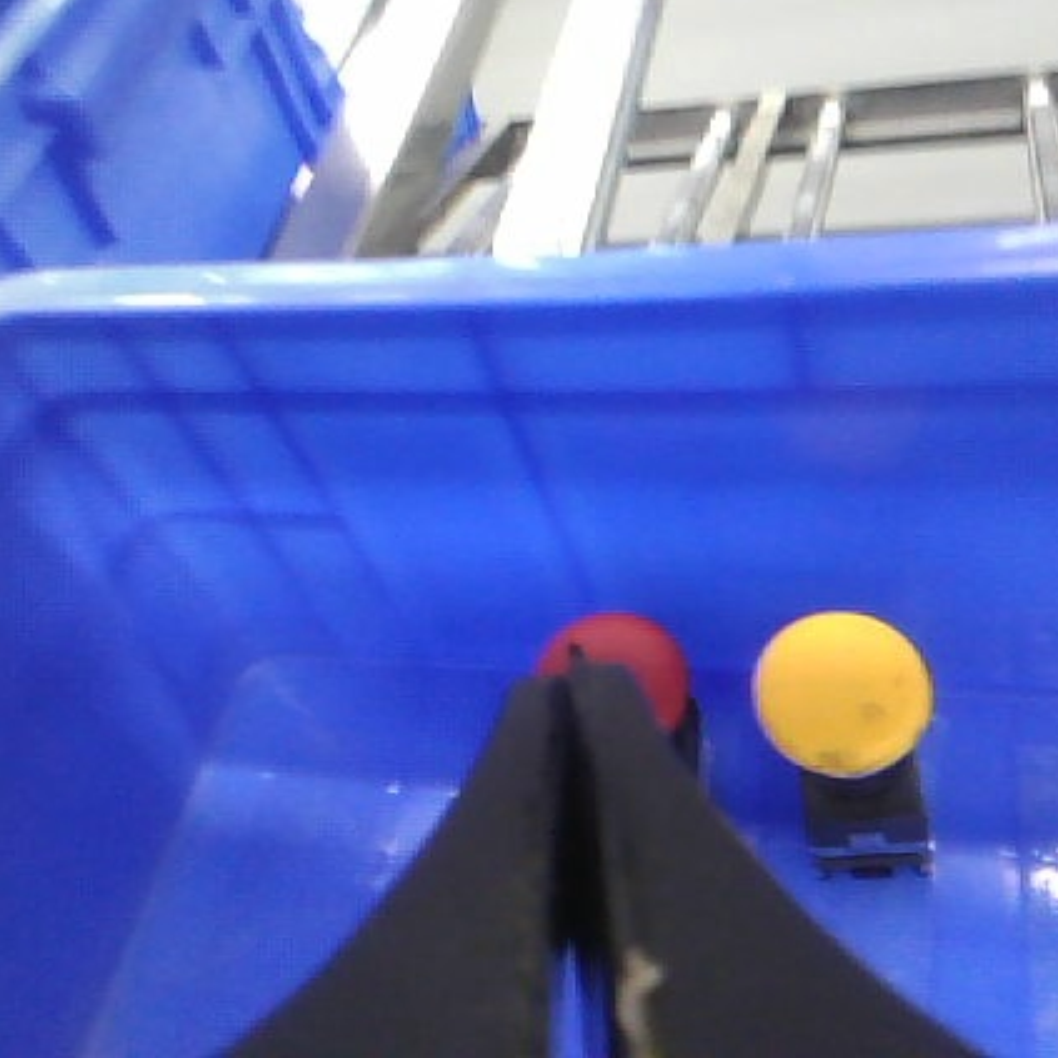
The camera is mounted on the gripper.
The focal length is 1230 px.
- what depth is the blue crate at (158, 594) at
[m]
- 0.372 m or so.
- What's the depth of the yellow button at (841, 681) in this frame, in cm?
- Approximately 28.0 cm.
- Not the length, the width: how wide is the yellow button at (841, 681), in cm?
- I'd estimate 3.9 cm.
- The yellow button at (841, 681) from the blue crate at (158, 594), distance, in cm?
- approx 20.5 cm
